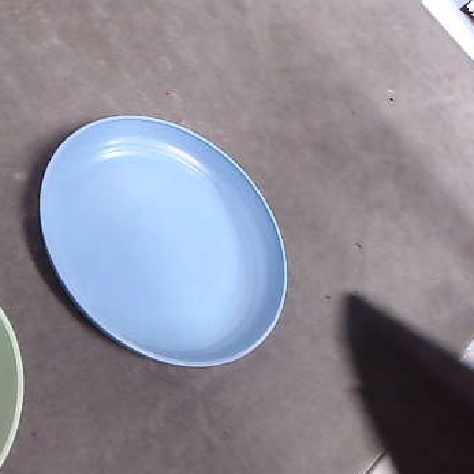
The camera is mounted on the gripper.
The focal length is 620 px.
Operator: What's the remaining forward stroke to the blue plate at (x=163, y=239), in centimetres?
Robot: 31.2 centimetres
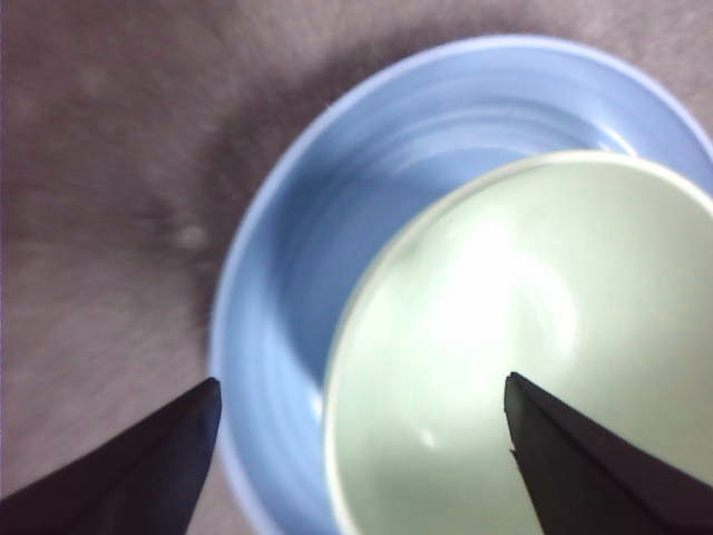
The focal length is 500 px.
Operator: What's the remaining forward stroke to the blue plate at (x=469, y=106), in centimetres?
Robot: 7.4 centimetres
